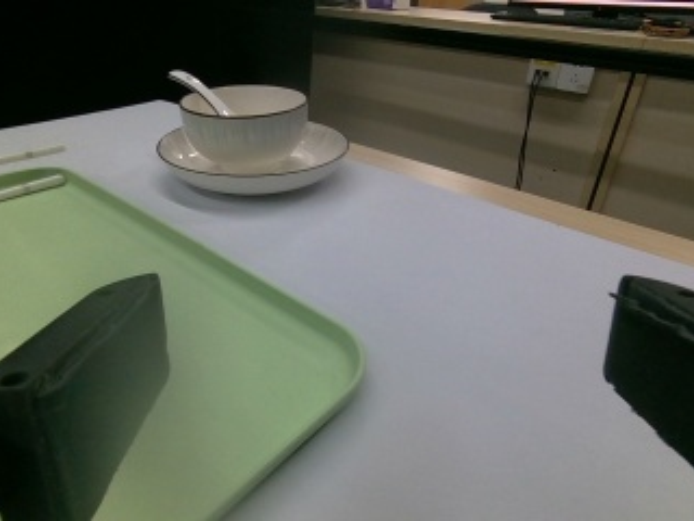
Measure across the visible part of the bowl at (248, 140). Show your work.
True size ≈ 10.3 cm
Opposite edges: (183, 128), (304, 128)
Size in the image = 304 - 183 = 121 px
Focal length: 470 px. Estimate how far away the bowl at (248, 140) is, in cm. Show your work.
Distance from the camera = focal length * true size / size in the image = 470 * 10.3 / 121 = 40.0 cm
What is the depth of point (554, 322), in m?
0.281
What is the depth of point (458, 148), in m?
1.651
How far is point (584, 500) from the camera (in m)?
0.187
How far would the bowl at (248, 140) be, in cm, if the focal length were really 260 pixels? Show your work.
Distance from the camera = focal length * true size / size in the image = 260 * 10.3 / 121 = 22.1 cm
